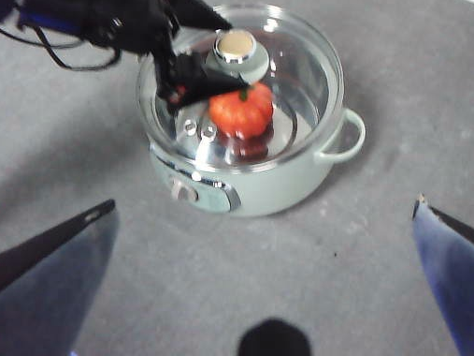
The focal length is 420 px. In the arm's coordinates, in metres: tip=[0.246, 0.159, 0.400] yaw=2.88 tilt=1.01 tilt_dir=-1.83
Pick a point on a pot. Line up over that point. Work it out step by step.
Pot: pixel (269, 188)
Going straight down, the gripper lands: below the image
Error right in the image: about 0.005 m
Error up in the image: about 0.165 m
Image right, in the arm's axes = (cos(yaw), sin(yaw)) = (cos(2.88), sin(2.88)) = (-0.966, 0.259)
Image up, in the arm's axes = (-sin(yaw), cos(yaw)) = (-0.259, -0.966)
Move = error right * image right + error up * image up = 0.005 * (-0.966, 0.259) + 0.165 * (-0.259, -0.966) = (-0.048, -0.158) m
New position = tip + move = (0.246, 0.159) + (-0.048, -0.158) = (0.198, 0.001) m
Length of the move = sqrt((-0.048)^2 + (-0.158)^2) = 0.165 m
Lined up to begin with (within 0.02 m)? 0.165 >= 0.02, so no
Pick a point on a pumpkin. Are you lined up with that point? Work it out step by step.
Pumpkin: pixel (242, 111)
Going straight down, the gripper lands: below the image
Error right in the image: about -0.029 m
Error up in the image: about 0.262 m
Image right, in the arm's axes = (cos(yaw), sin(yaw)) = (cos(2.88), sin(2.88)) = (-0.966, 0.259)
Image up, in the arm's axes = (-sin(yaw), cos(yaw)) = (-0.259, -0.966)
Move = error right * image right + error up * image up = -0.029 * (-0.966, 0.259) + 0.262 * (-0.259, -0.966) = (-0.040, -0.261) m
New position = tip + move = (0.246, 0.159) + (-0.040, -0.261) = (0.206, -0.102) m
Length of the move = sqrt((-0.040)^2 + (-0.261)^2) = 0.264 m
Lined up (within 0.02 m)? 0.264 >= 0.02, so no
